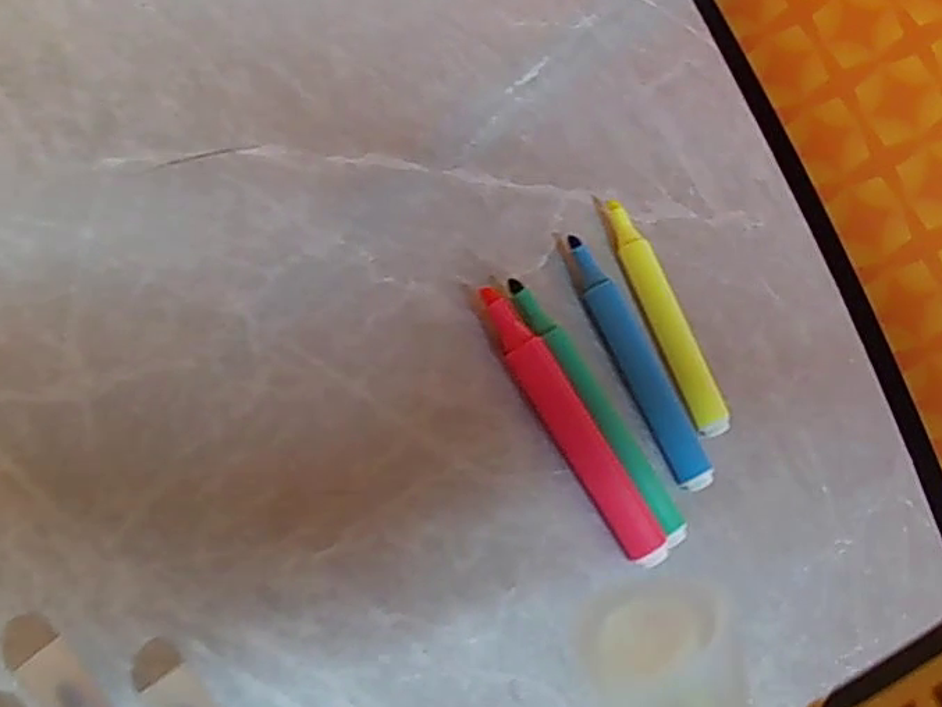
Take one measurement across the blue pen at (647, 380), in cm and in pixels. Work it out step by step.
Actual size: about 12.4 cm
Edge pixels: (570, 235), (703, 486)
Size in the image = sqrt((703 - 570)^2 + (486 - 235)^2) = 284 px
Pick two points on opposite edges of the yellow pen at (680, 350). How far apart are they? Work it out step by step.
Actual size: about 12.2 cm
Edge pixels: (610, 200), (719, 433)
Size in the image = sqrt((719 - 610)^2 + (433 - 200)^2) = 257 px
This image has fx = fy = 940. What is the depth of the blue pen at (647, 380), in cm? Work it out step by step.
Distance = focal length * actual size / size in the image = 940 * 12.4 / 284 = 41.0 cm
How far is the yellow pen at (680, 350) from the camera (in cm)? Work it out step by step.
Distance = focal length * actual size / size in the image = 940 * 12.2 / 257 = 44.6 cm
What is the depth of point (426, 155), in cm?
35.8
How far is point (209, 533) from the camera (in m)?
0.23
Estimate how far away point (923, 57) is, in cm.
66.0
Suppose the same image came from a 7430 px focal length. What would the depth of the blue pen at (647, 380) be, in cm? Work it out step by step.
Distance = focal length * actual size / size in the image = 7430 * 12.4 / 284 = 324.4 cm
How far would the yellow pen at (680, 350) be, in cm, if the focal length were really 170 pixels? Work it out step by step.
Distance = focal length * actual size / size in the image = 170 * 12.2 / 257 = 8.1 cm
